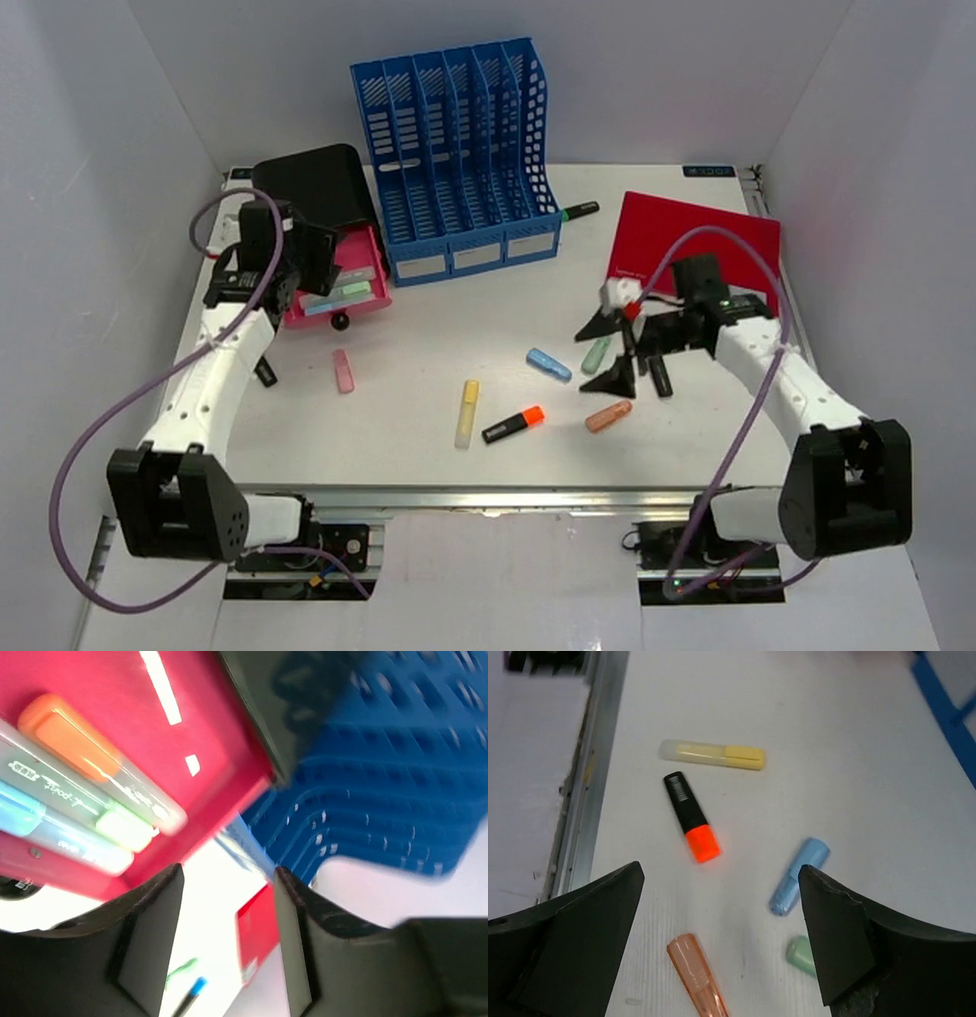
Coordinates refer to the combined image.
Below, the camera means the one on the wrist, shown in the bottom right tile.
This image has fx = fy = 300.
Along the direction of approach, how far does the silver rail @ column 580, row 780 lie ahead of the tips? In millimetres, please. 187 millimetres
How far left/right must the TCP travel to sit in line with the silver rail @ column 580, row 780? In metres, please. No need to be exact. 0.17 metres to the left
